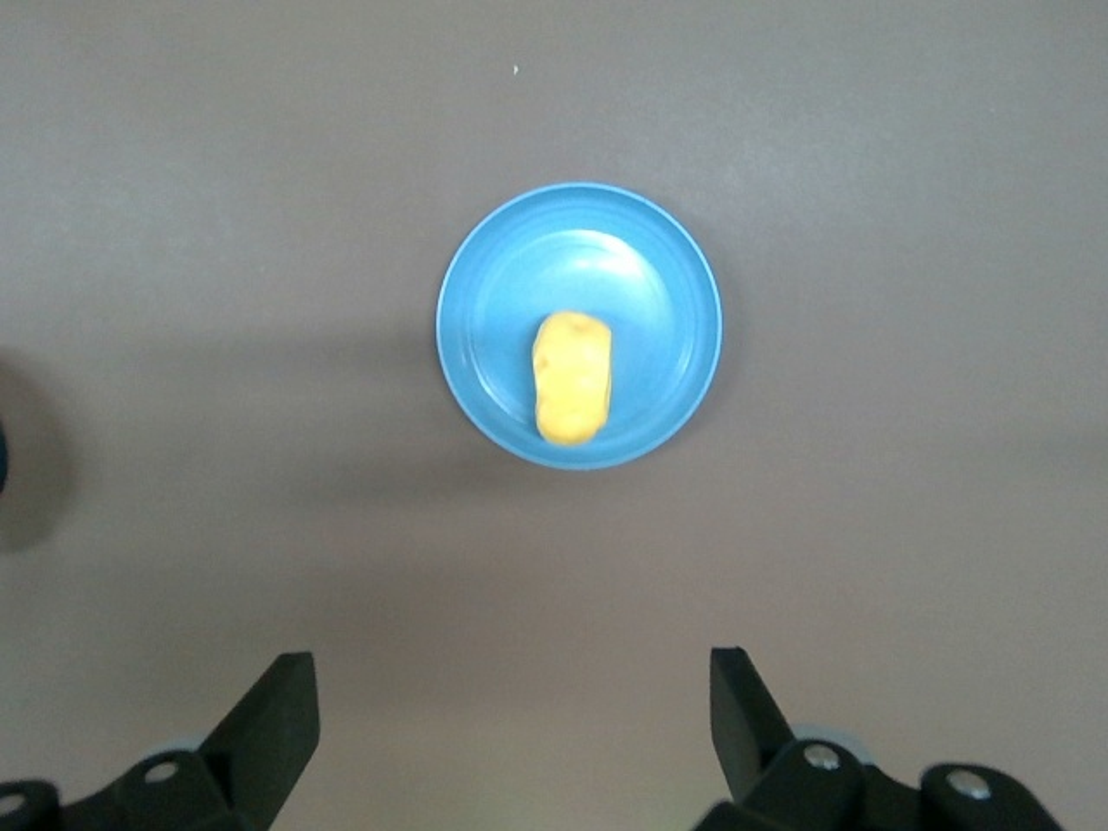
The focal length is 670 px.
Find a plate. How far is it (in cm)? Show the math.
Position in the image: (582, 246)
Opposite edges: (579, 182), (579, 468)
Size in the image = 468 - 182 = 286 px
Real size ~ 20.0 cm
Distance from the camera = focal length * real size / size in the image = 670 * 20.0 / 286 = 46.9 cm
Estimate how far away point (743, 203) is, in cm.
45.9
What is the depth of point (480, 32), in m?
0.445
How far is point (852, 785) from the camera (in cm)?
9.8
